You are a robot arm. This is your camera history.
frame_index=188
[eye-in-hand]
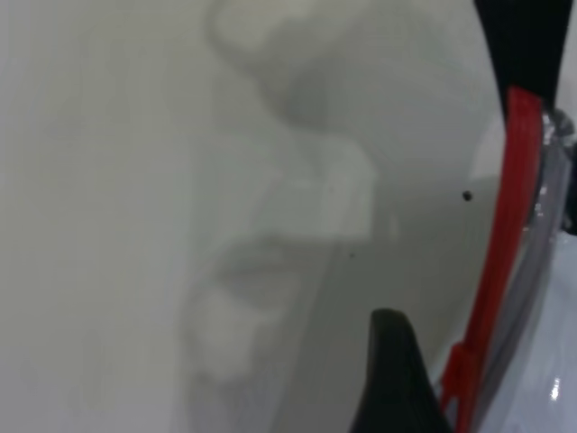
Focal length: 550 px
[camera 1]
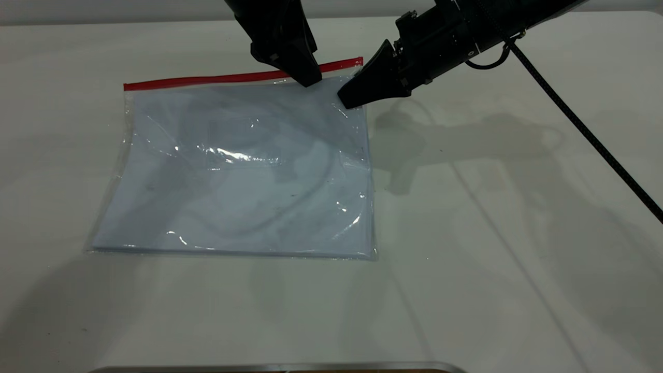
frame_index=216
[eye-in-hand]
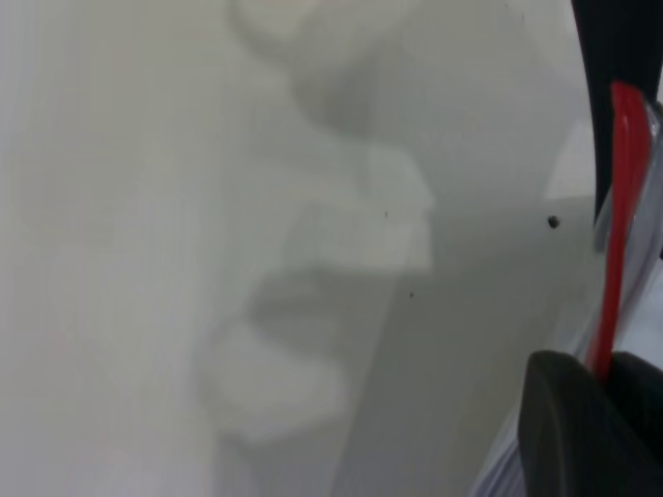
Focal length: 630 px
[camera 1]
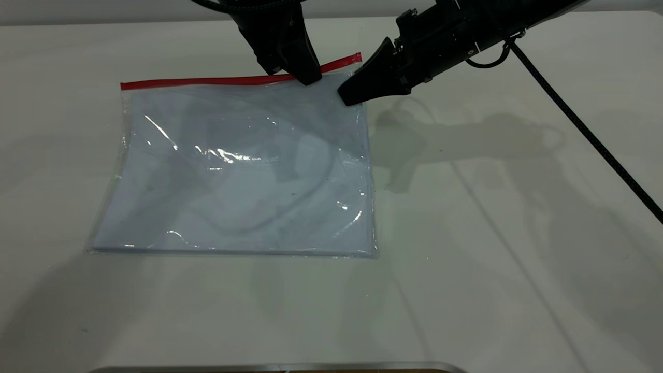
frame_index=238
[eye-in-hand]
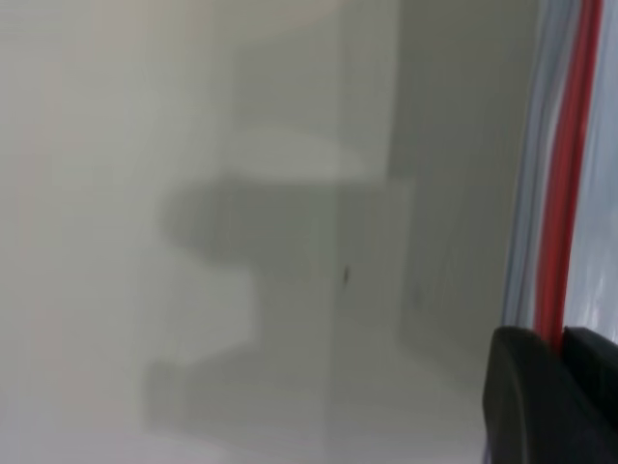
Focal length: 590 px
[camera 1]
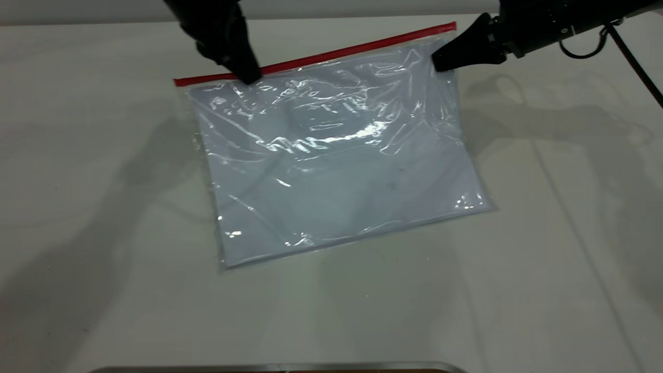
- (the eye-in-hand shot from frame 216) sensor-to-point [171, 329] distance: 254 millimetres
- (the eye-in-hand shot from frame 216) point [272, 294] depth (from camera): 251 millimetres
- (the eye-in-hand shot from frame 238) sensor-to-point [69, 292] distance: 225 millimetres
